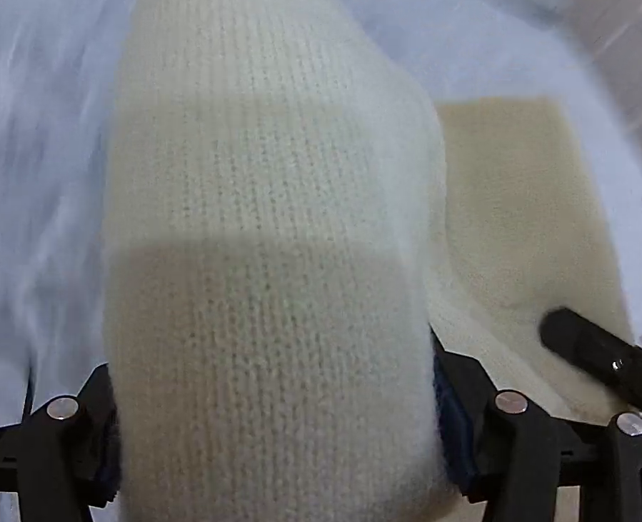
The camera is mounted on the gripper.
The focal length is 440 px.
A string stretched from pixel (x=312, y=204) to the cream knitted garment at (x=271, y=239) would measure 0.5 in.
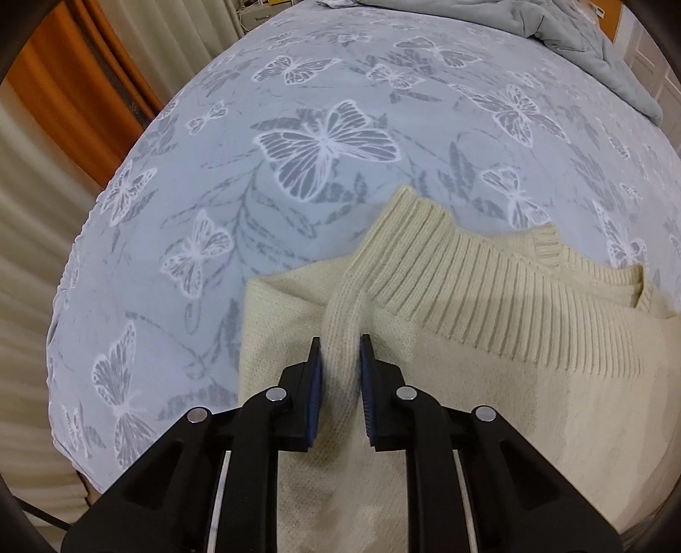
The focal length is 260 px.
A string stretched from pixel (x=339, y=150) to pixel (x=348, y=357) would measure 6.8 in.
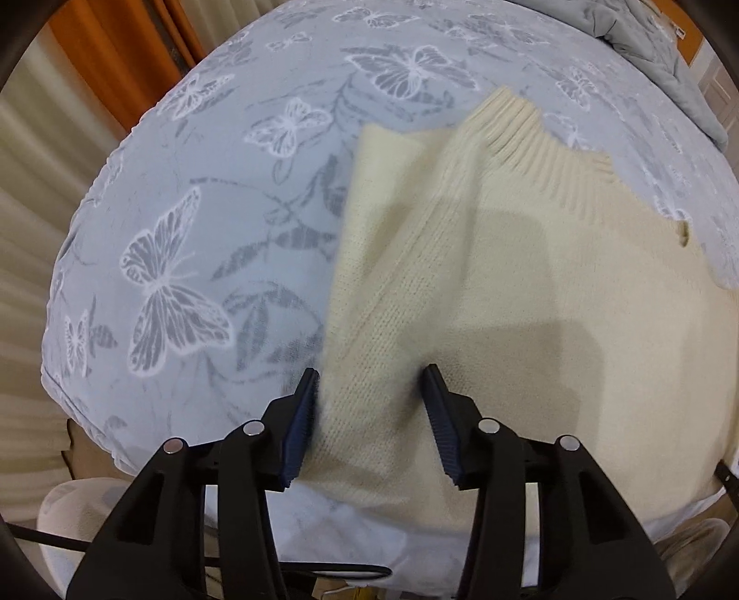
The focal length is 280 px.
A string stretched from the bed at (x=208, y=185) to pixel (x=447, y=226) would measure 6.8 in.
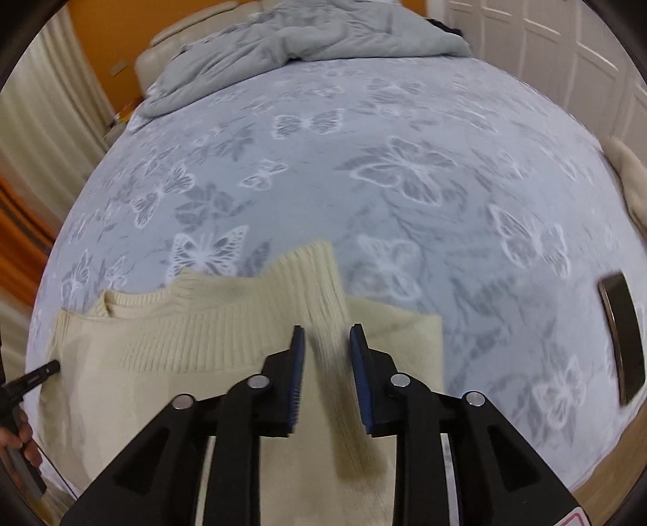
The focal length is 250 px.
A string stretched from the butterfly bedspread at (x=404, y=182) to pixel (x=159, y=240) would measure 12.9 in.
